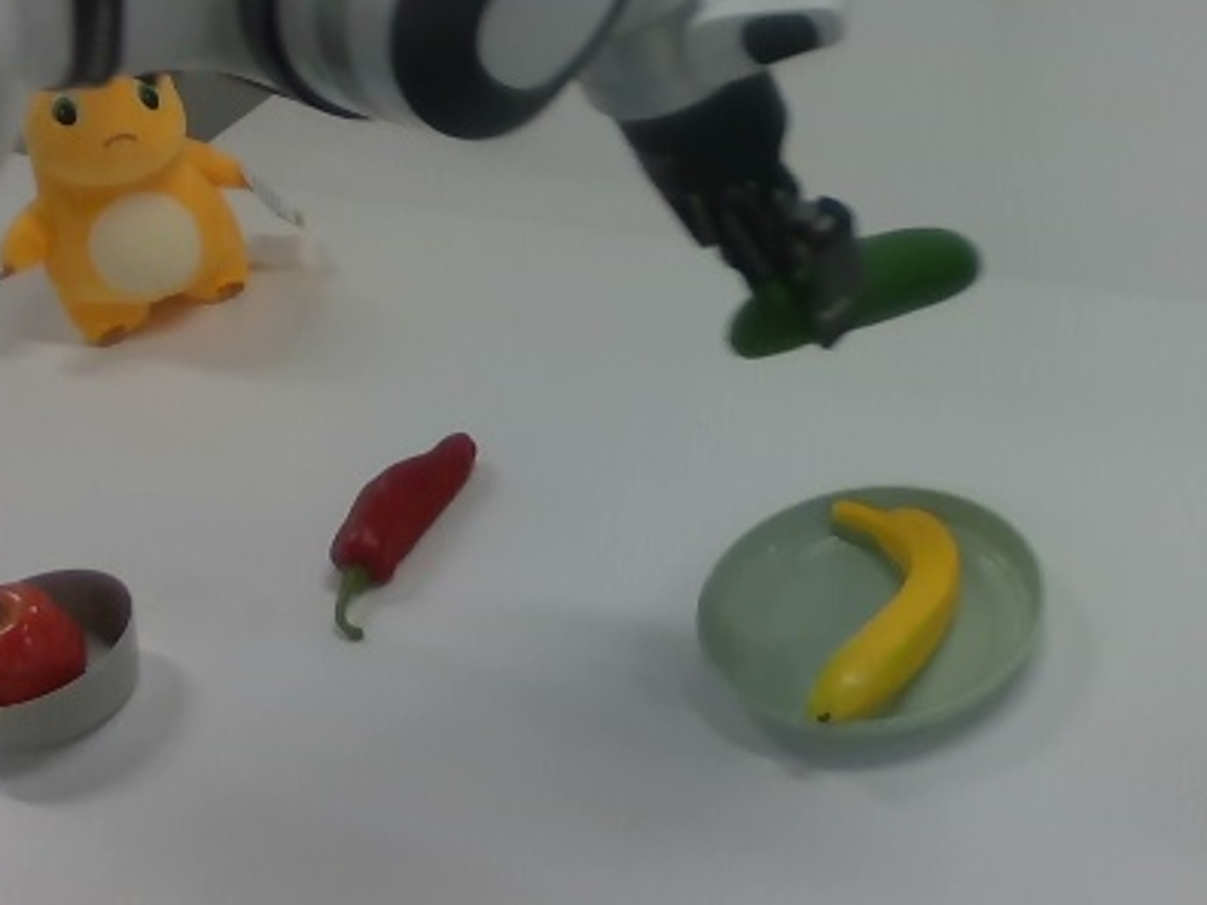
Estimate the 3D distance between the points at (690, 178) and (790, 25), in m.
0.093
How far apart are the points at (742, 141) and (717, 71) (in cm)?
4.8
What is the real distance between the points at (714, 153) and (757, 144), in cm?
2.1
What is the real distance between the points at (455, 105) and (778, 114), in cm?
19.1
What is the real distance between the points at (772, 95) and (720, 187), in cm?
4.7
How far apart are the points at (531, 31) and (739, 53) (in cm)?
11.7
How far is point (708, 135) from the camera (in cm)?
81.7
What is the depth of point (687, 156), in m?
0.825
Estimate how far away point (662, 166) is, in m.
0.833
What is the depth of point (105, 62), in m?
0.705
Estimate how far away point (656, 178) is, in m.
0.845
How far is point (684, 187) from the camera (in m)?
0.840
